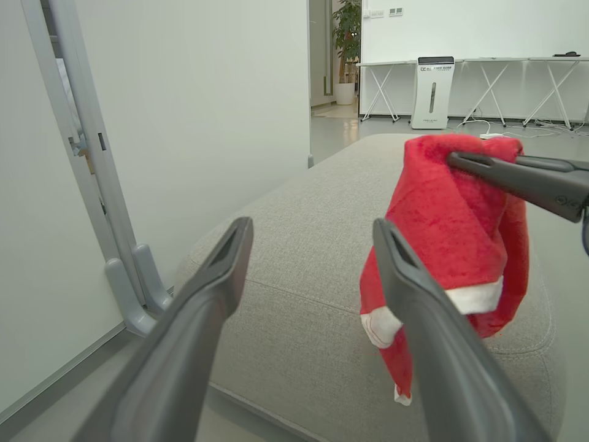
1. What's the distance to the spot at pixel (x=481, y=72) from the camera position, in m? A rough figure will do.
2.52
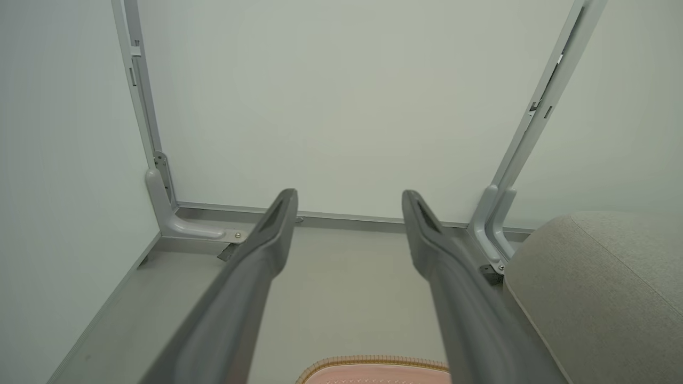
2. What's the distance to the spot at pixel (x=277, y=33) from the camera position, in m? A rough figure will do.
0.53
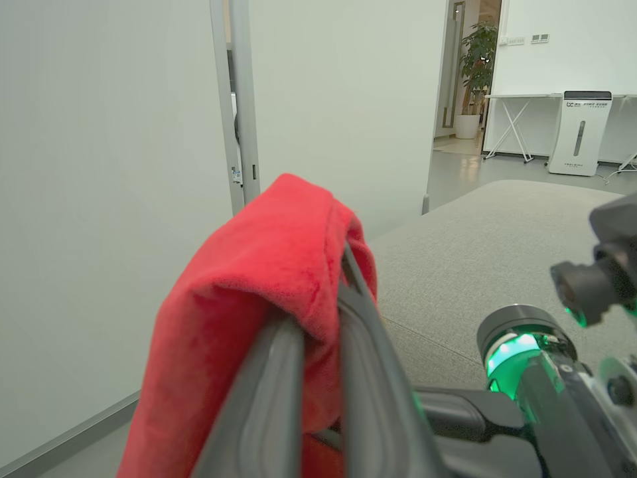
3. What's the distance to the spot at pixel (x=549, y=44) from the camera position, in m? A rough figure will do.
2.78
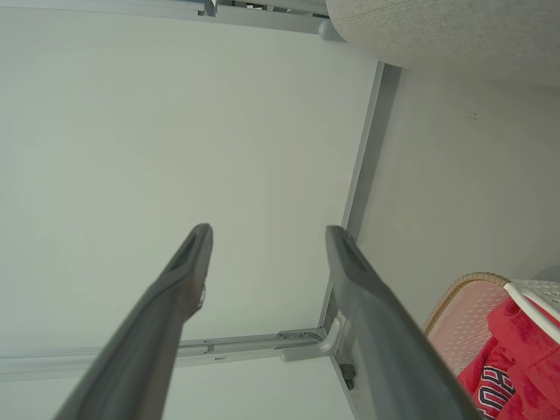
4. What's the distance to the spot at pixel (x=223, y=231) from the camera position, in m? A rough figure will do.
0.79
